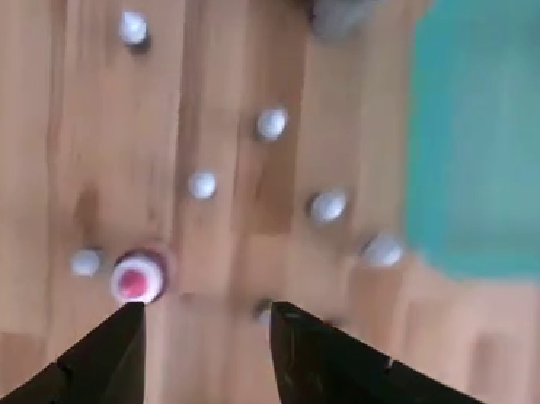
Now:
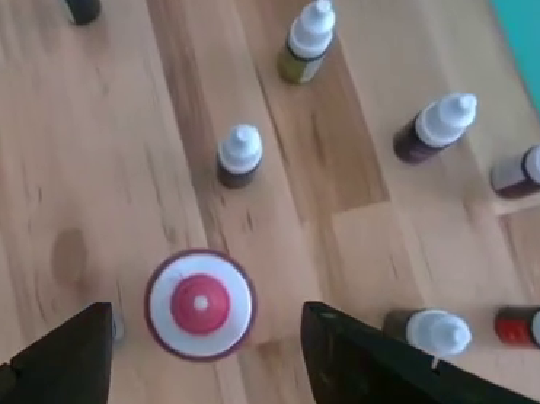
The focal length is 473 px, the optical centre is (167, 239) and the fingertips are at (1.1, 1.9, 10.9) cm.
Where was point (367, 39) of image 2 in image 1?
[318, 127]
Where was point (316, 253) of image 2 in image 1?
[234, 253]
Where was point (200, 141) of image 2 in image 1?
[187, 160]
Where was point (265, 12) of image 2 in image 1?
[260, 91]
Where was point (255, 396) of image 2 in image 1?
[174, 324]
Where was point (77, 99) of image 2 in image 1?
[118, 107]
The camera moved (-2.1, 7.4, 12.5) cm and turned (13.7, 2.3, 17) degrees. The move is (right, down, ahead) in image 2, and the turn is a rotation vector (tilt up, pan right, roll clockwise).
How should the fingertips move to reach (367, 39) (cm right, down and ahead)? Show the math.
Same point in image 1: (318, 127)
Lens distortion: small
Without the rotation = (318, 127) rotated by (-13.7, -2.3, -17) degrees = (271, 207)
Parallax in y = 207 - 39 = 168 px
Pixels from centre = 207 - 239 = -32 px
Depth = (focal length * move down - pixels from centre * move ahead) / parallax = (473 * 7.4 - (-32) * 12.5) / 168 = (3500.2 - (-400)) / 168 = 3900.2 / 168 = 23.2 cm
Right of the camera = (x - centre x) * depth / focal length = (367 - 167) * 23.2 / 473 = 9.8 cm
Down from the camera = (y - centre y) * depth / focal length = (39 - 239) * 23.2 / 473 = -9.8 cm
Offset = (right, down, depth) - fingertips = (9.8, -9.8, 23.2) - (1.1, 1.9, 10.9) = (8.7, -11.7, 12.3) cm
Would closing now pinch that exact spot? no
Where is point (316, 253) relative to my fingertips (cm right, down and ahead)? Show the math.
Same point in image 1: (234, 253)
Lens distortion: small
Without the rotation = (234, 253) rotated by (-13.7, -2.3, -17) degrees = (235, 349)
Parallax in y = 349 - 253 = 96 px
Pixels from centre = 349 - 239 = 110 px
Depth = (focal length * move down - pixels from centre * move ahead) / parallax = (473 * 7.4 - 110 * 12.5) / 96 = (3500.2 - 1375) / 96 = 2125.2 / 96 = 22.1 cm
Right of the camera = (x - centre x) * depth / focal length = (316 - 167) * 22.1 / 473 = 7.0 cm
Down from the camera = (y - centre y) * depth / focal length = (253 - 239) * 22.1 / 473 = 0.7 cm
Offset = (right, down, depth) - fingertips = (7.0, 0.7, 22.1) - (1.1, 1.9, 10.9) = (5.9, -1.2, 11.2) cm
Would closing now pinch that exact spot? no
